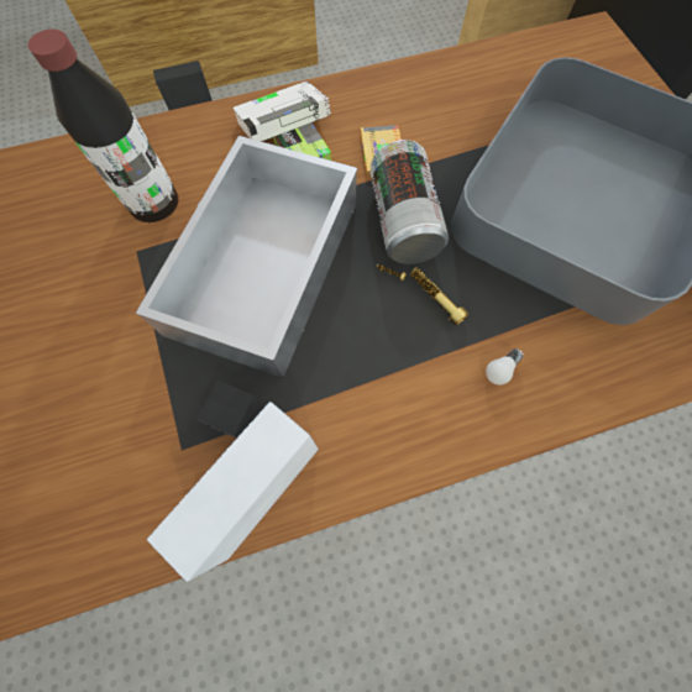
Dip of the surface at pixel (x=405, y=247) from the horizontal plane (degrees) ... 90
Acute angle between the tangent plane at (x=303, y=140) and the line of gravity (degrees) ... 90
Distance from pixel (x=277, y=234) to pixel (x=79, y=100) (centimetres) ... 20.8
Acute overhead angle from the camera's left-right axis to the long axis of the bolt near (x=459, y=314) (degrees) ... 51
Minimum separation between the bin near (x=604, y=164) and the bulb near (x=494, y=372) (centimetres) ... 8.8
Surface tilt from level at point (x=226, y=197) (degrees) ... 90
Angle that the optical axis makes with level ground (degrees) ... 70
